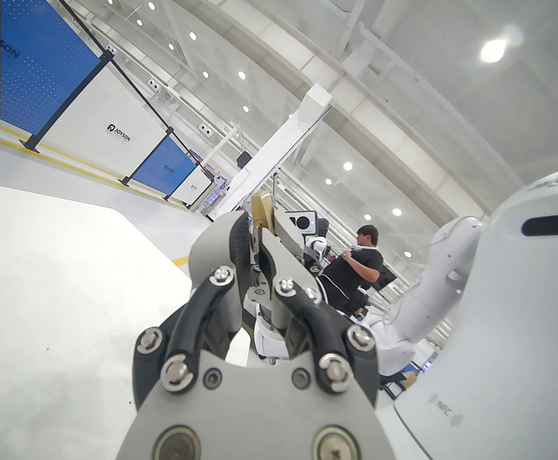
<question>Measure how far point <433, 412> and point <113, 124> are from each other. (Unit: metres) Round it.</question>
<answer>about 3.24 metres</answer>
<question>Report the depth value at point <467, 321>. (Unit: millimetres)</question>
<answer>about 240 millimetres</answer>
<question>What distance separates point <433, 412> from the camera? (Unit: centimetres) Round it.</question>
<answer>about 19 centimetres</answer>
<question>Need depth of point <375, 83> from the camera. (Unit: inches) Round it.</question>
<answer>about 116 inches</answer>
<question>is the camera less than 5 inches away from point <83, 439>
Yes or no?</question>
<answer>no</answer>
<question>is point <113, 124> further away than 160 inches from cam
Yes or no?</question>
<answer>no</answer>
